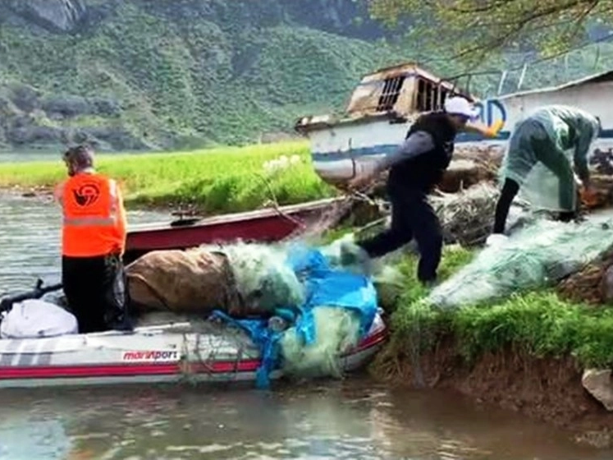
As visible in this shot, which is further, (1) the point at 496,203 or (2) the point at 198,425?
(1) the point at 496,203

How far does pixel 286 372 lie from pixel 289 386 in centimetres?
13

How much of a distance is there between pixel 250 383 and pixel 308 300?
86cm

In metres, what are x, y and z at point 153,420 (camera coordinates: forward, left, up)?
(8.65, 1.11, -1.38)

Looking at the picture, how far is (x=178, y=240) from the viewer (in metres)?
14.9

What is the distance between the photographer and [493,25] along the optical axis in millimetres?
15324

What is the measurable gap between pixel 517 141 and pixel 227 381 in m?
3.46

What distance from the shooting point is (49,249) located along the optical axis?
20901mm

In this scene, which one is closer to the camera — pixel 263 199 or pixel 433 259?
pixel 433 259

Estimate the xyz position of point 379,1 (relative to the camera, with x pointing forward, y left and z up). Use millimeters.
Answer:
(16936, -1040, 3256)

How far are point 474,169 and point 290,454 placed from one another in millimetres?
8651

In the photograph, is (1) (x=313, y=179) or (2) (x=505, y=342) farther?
(1) (x=313, y=179)

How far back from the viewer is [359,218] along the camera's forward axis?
14.2 metres

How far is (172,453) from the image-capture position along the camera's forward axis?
7.83 m

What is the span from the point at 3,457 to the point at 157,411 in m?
1.41

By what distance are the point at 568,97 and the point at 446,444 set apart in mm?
7408

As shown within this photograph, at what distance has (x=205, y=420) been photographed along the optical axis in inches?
339

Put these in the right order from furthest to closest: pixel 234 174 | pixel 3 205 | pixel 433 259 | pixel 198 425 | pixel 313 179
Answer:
pixel 3 205
pixel 234 174
pixel 313 179
pixel 433 259
pixel 198 425

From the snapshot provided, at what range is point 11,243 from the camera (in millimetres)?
22217

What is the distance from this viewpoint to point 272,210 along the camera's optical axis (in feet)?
50.0

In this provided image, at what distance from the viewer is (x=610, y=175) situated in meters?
13.5

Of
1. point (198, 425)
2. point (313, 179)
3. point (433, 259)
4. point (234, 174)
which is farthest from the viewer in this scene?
point (234, 174)

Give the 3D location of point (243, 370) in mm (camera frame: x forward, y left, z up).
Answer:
(9636, 511, -1132)
